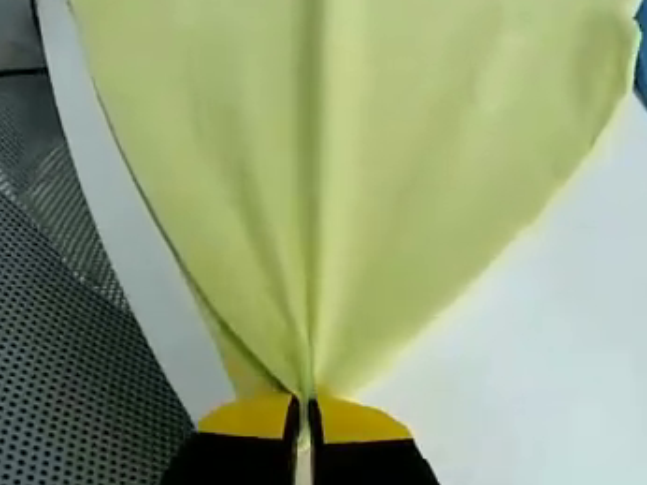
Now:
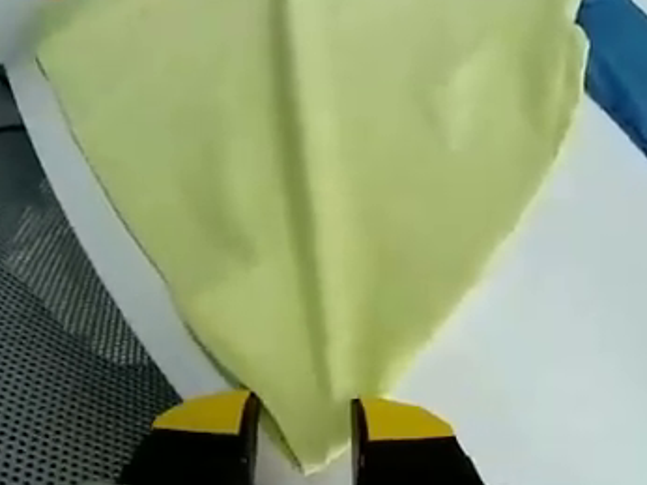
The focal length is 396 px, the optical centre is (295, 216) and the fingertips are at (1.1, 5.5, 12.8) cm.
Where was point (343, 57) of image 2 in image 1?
[379, 20]
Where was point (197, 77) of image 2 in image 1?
[225, 25]
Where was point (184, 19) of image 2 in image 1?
out of view
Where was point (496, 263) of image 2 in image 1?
[508, 258]
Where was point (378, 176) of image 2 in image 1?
[398, 148]
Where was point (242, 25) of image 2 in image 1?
out of view
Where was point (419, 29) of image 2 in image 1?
[464, 0]
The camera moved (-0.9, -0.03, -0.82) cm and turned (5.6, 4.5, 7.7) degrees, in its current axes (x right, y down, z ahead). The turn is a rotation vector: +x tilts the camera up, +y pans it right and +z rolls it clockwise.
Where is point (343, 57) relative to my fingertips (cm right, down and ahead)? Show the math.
Same point in image 1: (379, 20)
Lens distortion: too large to triangulate
Depth ≈ 17.7 cm
Right of the camera ≈ 2.3 cm
Down from the camera ≈ -7.6 cm
From the fingertips = (right, down, depth) − fingertips = (2.3, -7.6, 17.7) − (1.1, 5.5, 12.8) = (1.2, -13.1, 4.9) cm
If I closed now, would that point be between the fingertips? no
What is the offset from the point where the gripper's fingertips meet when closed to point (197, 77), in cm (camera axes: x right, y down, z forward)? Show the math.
Same point in image 1: (225, 25)
Lens distortion: too large to triangulate
Depth ≈ 18.5 cm
Right of the camera ≈ -4.9 cm
Down from the camera ≈ -6.9 cm
From the fingertips = (right, down, depth) − fingertips = (-4.9, -6.9, 18.5) − (1.1, 5.5, 12.8) = (-6.0, -12.4, 5.7) cm
If I closed now, would that point be between the fingertips? no
